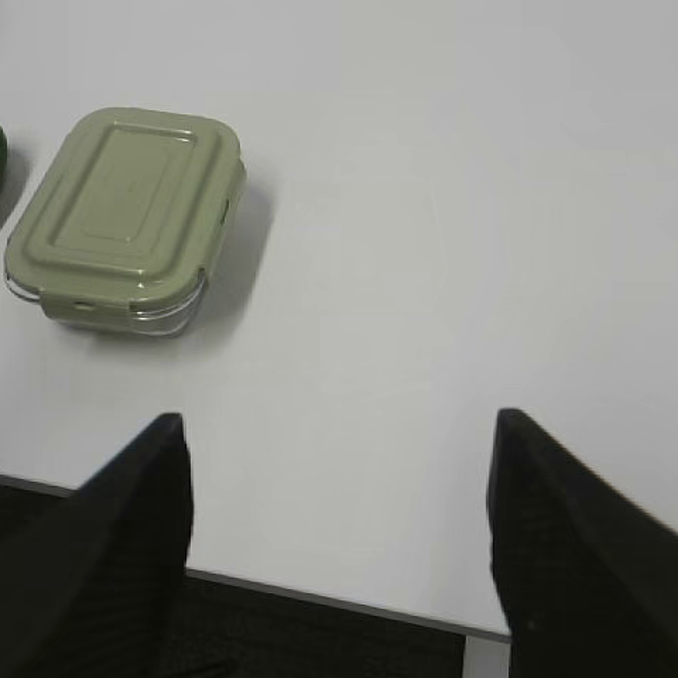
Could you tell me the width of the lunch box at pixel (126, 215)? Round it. Around 0.11 m across.
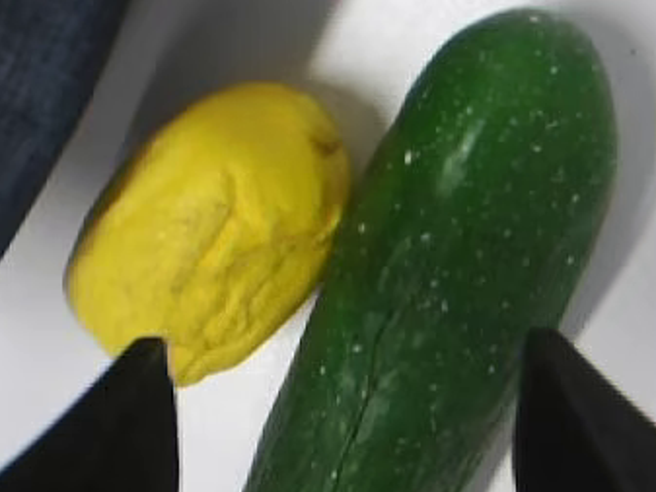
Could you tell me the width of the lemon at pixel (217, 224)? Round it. Around 0.05 m across.
